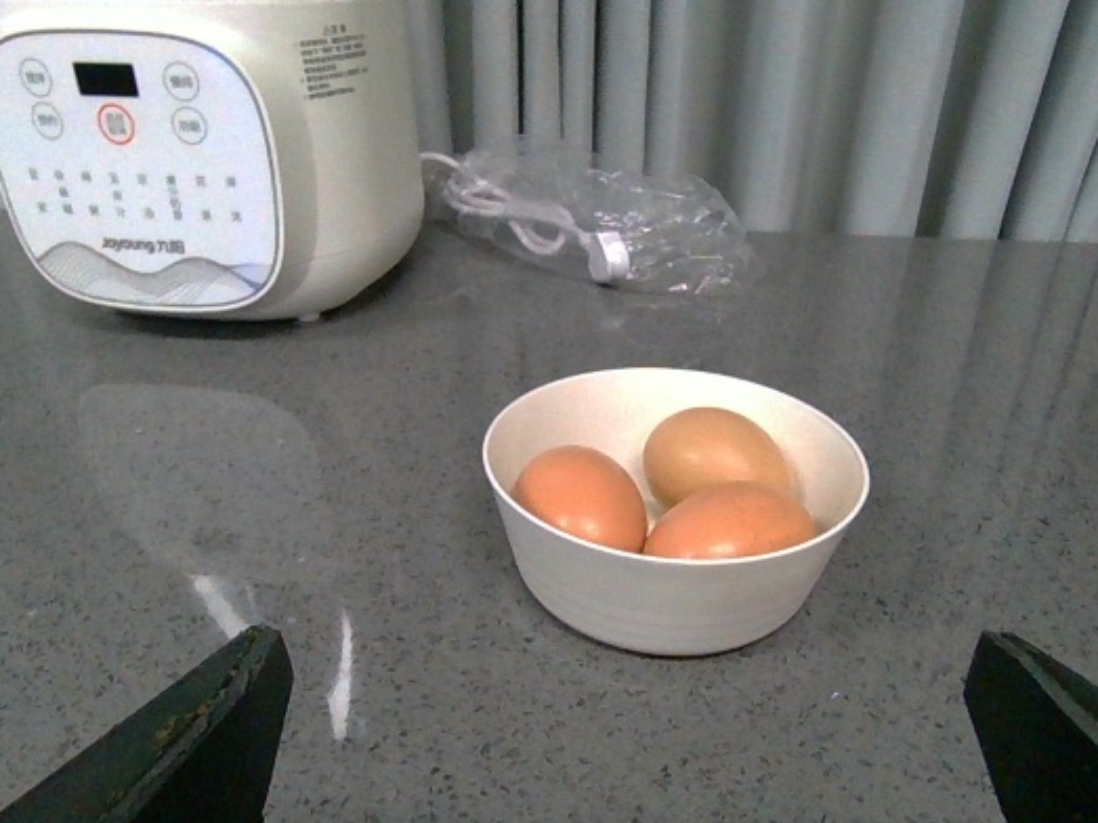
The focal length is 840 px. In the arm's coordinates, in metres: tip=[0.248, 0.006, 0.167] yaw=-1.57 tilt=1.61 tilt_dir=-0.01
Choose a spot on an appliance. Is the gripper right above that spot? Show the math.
Appliance: at (198, 141)
Where the gripper would land: below the picture
Offset right in the picture ≈ -0.171 m
Offset up in the picture ≈ 0.342 m
Picture right, in the arm's axes = (cos(yaw), sin(yaw)) = (cos(-1.57), sin(-1.57)) = (0.001, -1.000)
Picture up, in the arm's axes = (-sin(yaw), cos(yaw)) = (1.000, 0.001)
Move = offset right × picture right + offset up × picture up = -0.171 × (0.001, -1.000) + 0.342 × (1.000, 0.001) = (0.342, 0.171) m
Target = tip + move = (0.248, 0.006) + (0.342, 0.171) = (0.590, 0.177) m
Distance to move = √(0.342² + 0.171²) = 0.382 m
Lined up (within 0.02 m)? 0.382 ≥ 0.02, so no
